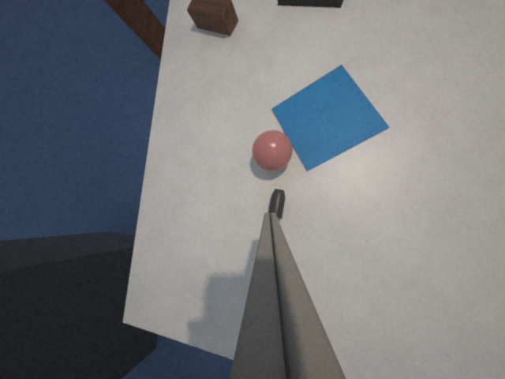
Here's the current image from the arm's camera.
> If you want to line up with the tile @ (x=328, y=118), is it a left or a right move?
Right.
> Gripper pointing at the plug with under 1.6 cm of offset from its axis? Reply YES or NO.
NO.
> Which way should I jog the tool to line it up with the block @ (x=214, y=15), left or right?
Left.
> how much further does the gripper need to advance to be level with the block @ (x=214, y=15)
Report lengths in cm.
21.1 cm.
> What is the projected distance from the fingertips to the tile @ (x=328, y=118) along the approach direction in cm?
11.2 cm.
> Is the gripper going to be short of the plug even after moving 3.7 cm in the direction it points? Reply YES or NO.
YES.
